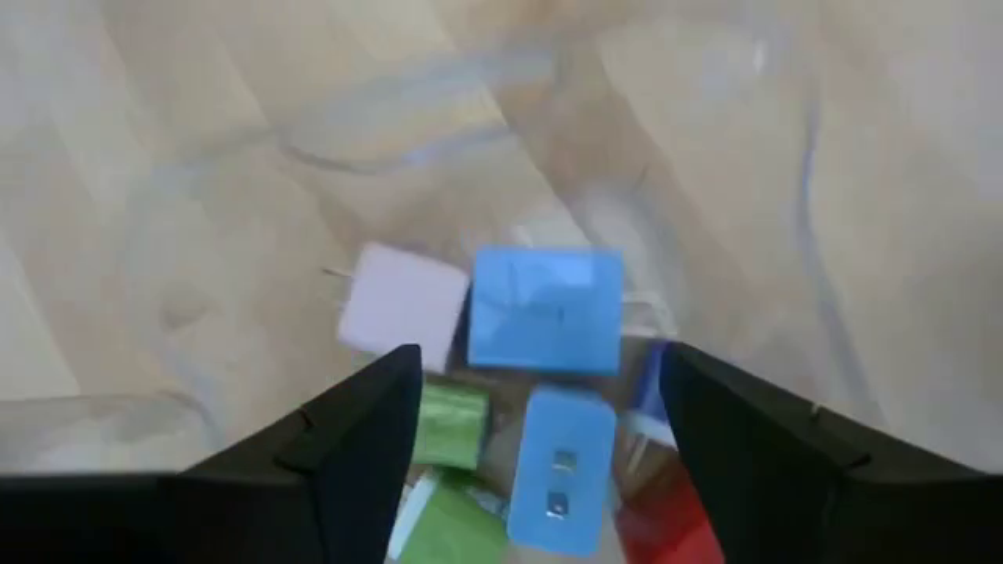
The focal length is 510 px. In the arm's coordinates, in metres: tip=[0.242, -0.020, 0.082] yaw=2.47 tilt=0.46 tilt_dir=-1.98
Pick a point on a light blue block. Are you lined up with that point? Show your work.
Light blue block: at (569, 431)
Where the gripper would land: (555, 349)
Gap right in the picture: about 0.004 m
Gap up in the picture: about -0.021 m
Picture right, in the arm's axes = (cos(yaw), sin(yaw)) = (cos(2.47), sin(2.47)) = (-0.783, 0.622)
Picture up, in the arm's axes = (-sin(yaw), cos(yaw)) = (-0.622, -0.783)
Move = gap right * picture right + gap up * picture up = 0.004 * (-0.783, 0.622) + (-0.021) * (-0.622, -0.783) = (0.010, 0.019) m
New position = tip + move = (0.242, -0.020) + (0.010, 0.019) = (0.252, -0.001) m
Distance to move = sqrt(0.010^2 + 0.019^2) = 0.021 m
Lined up (within 0.02 m)? 0.021 >= 0.02, so no
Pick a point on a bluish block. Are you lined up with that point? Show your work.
Bluish block: at (549, 290)
Where the gripper would land: (555, 349)
Gap right in the picture: about -0.002 m
Gap up in the picture: about 0.020 m
Picture right, in the arm's axes = (cos(yaw), sin(yaw)) = (cos(2.47), sin(2.47)) = (-0.783, 0.622)
Picture up, in the arm's axes = (-sin(yaw), cos(yaw)) = (-0.622, -0.783)
Move = gap right * picture right + gap up * picture up = -0.002 * (-0.783, 0.622) + 0.020 * (-0.622, -0.783) = (-0.011, -0.017) m
New position = tip + move = (0.242, -0.020) + (-0.011, -0.017) = (0.231, -0.037) m
Distance to move = sqrt((-0.011)^2 + (-0.017)^2) = 0.02025 m
Lined up (within 0.02 m)? 0.02025 >= 0.02, so no
